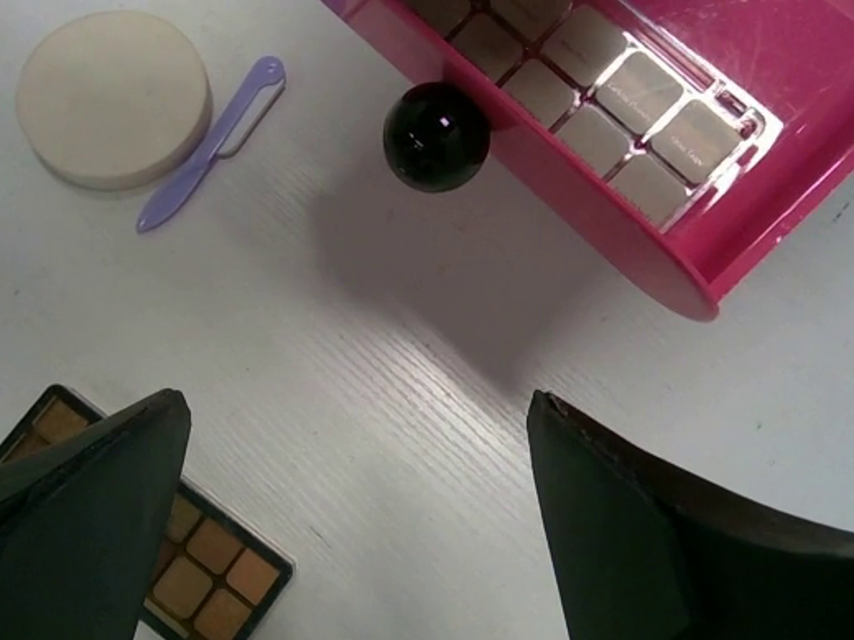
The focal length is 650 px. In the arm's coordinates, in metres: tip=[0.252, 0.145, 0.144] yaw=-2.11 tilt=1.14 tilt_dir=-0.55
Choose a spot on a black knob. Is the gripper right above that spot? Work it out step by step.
Black knob: at (435, 135)
Where the gripper would land: (361, 451)
Gap right in the image ≈ 0.021 m
Gap up in the image ≈ 0.078 m
Image right, in the arm's axes = (cos(yaw), sin(yaw)) = (cos(-2.11), sin(-2.11)) = (-0.513, -0.858)
Image up, in the arm's axes = (-sin(yaw), cos(yaw)) = (0.858, -0.513)
Move = gap right × image right + gap up × image up = 0.021 × (-0.513, -0.858) + 0.078 × (0.858, -0.513) = (0.056, -0.058) m
New position = tip + move = (0.252, 0.145) + (0.056, -0.058) = (0.308, 0.087) m
Distance to move = √(0.056² + (-0.058)²) = 0.081 m
Lined up (within 0.02 m)? 0.081 ≥ 0.02, so no
